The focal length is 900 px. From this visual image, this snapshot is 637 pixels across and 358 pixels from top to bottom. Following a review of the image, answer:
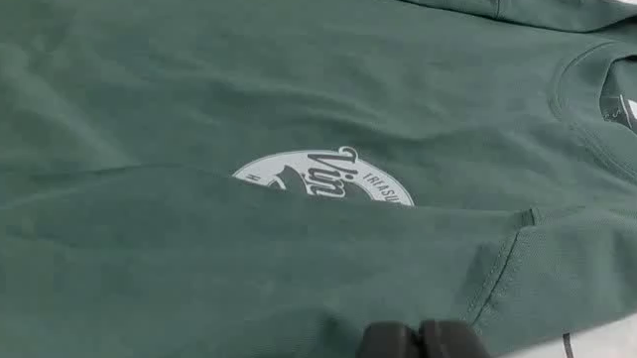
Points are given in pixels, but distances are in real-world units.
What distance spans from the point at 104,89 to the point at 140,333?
0.499 feet

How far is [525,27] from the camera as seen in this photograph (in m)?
0.53

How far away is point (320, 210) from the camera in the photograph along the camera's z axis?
1.205 feet

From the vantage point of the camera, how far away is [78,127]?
395 mm

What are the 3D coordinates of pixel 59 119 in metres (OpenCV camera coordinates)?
(-0.111, -0.026, 0.397)

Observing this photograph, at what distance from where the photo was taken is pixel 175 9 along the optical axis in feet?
1.62

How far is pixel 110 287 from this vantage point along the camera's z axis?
321 mm

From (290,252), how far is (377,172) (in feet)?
0.23

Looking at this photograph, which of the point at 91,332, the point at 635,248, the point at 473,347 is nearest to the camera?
the point at 473,347

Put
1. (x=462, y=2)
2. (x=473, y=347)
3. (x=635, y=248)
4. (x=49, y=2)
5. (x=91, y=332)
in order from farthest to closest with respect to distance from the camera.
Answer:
1. (x=462, y=2)
2. (x=49, y=2)
3. (x=635, y=248)
4. (x=91, y=332)
5. (x=473, y=347)

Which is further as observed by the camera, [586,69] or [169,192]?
[586,69]

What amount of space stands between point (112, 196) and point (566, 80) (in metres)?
0.26

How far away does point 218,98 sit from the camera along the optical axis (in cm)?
42.8

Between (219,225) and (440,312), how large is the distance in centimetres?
9.2

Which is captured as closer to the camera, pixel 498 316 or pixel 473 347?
pixel 473 347

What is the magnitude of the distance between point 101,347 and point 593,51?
1.107 feet

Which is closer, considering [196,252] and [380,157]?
[196,252]

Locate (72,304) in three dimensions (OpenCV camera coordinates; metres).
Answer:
(-0.082, 0.042, 0.313)

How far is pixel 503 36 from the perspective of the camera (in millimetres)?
518

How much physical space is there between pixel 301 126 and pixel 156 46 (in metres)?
0.10

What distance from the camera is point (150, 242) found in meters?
0.34

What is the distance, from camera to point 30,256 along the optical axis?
330 millimetres

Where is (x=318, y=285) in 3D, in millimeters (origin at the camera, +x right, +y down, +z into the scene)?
(0, 39, 333)
